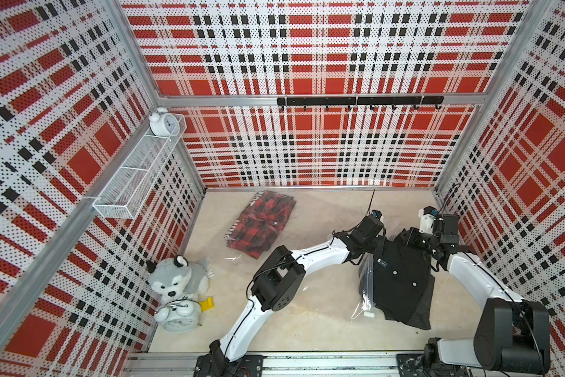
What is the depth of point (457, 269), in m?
0.592
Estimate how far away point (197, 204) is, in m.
1.245
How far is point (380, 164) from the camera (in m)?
1.203
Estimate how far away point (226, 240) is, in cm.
102.1
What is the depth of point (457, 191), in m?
1.150
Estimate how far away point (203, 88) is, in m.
0.893
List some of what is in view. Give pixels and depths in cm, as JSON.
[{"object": "red black plaid shirt", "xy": [254, 230], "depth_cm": 103.9}, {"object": "black hook rail", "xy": [416, 101], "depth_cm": 90.4}, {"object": "white wire mesh shelf", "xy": [145, 170], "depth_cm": 71.0}, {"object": "grey husky plush toy", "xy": [176, 278], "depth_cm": 74.3}, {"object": "yellow small block", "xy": [208, 304], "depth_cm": 85.5}, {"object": "white alarm clock on shelf", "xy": [163, 123], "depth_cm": 81.3}]
